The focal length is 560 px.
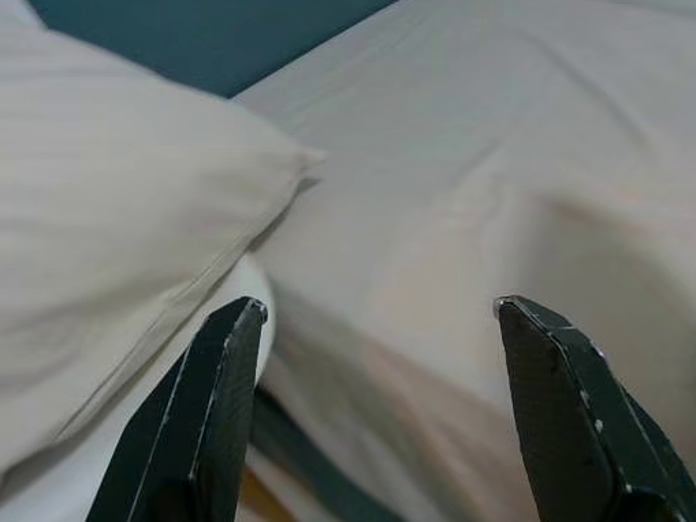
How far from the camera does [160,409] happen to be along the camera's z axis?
0.252 ft

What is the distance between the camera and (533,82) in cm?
83.7

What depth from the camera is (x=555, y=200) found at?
1.933 feet

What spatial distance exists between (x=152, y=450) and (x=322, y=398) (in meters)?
0.487

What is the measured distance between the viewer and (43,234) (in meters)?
0.367

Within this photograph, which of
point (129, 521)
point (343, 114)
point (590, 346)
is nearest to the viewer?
point (129, 521)

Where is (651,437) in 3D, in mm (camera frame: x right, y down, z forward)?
(39, 23, 73)

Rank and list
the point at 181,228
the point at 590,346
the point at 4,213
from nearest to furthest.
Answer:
1. the point at 590,346
2. the point at 4,213
3. the point at 181,228

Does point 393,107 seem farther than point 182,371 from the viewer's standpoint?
Yes

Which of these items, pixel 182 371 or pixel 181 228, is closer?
pixel 182 371

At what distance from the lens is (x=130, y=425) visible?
0.247ft

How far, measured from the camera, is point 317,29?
3.013ft

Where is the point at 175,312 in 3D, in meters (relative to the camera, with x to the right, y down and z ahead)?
(-0.139, 0.041, 0.452)

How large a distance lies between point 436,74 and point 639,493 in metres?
0.866

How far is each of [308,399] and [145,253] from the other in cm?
23.3

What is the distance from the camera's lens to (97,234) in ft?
1.280

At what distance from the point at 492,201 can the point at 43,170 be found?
0.423 meters

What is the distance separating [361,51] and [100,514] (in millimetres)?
960

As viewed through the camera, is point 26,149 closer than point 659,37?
Yes

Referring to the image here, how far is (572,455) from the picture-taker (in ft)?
0.258

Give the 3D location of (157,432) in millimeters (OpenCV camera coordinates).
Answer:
(-25, 22, 73)

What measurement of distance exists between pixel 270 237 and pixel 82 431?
245 mm

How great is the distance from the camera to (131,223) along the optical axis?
412 mm
